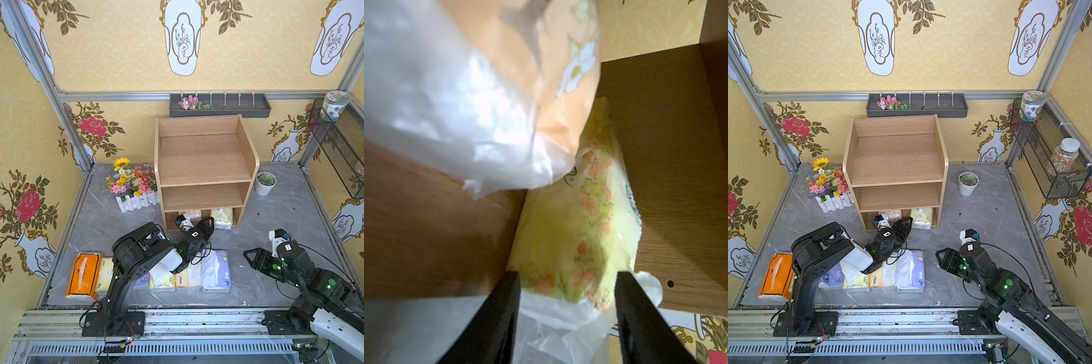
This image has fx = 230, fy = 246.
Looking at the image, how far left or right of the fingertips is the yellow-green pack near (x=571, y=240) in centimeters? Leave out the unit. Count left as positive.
-0.3
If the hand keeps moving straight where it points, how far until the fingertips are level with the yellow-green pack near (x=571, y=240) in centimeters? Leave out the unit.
1.3
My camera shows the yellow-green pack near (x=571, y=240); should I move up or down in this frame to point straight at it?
up
